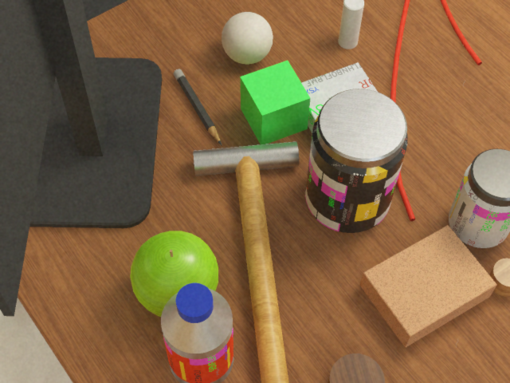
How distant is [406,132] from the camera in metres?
0.780

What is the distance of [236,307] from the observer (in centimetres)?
83.2

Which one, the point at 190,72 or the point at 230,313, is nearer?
the point at 230,313

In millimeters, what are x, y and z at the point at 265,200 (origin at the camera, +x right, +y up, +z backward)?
(11, -10, -895)

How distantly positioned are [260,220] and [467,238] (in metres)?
0.207

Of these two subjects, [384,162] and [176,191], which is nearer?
[384,162]

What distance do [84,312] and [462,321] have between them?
0.366m

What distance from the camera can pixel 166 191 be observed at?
2.954 ft

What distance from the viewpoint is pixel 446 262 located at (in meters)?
0.827

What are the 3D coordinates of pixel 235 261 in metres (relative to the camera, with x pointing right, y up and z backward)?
(-0.020, -0.070, -0.858)

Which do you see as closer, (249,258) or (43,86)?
(43,86)

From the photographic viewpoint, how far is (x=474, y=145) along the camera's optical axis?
3.066 ft

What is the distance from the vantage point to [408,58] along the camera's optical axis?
3.274 feet

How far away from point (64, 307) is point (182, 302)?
190 mm

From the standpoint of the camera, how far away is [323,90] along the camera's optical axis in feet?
3.067

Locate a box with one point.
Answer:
(427,285)

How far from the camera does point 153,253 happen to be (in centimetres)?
77.9

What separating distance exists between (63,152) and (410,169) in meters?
0.372
